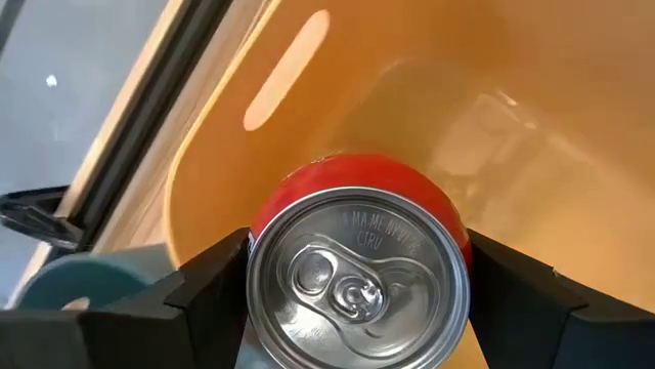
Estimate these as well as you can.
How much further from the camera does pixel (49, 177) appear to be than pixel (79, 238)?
104 cm

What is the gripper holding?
A red drink can

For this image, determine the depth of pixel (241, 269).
9 cm

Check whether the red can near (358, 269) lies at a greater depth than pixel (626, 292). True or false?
false

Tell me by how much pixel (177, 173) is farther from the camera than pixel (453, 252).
5 cm

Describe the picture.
A black gripper holds a red can with a silver top over an orange plastic bin, with a teal object at the left and a window-like frame behind it.

